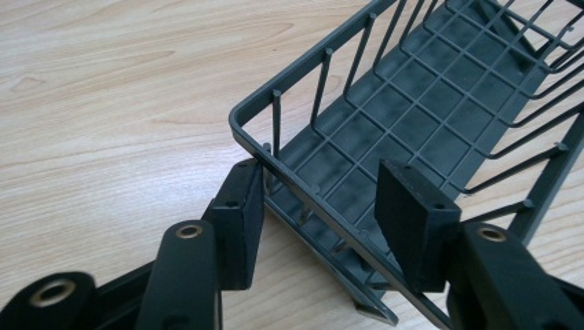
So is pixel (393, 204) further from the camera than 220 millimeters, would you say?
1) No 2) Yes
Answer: 1) No
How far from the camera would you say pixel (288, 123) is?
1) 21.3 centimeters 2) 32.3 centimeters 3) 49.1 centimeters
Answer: 1) 21.3 centimeters
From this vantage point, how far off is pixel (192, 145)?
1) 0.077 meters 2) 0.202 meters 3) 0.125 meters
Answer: 2) 0.202 meters
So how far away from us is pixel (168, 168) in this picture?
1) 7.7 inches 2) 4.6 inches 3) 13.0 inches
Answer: 1) 7.7 inches
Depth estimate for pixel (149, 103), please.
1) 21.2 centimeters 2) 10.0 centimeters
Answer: 1) 21.2 centimeters
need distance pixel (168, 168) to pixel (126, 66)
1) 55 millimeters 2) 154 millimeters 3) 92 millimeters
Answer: 3) 92 millimeters
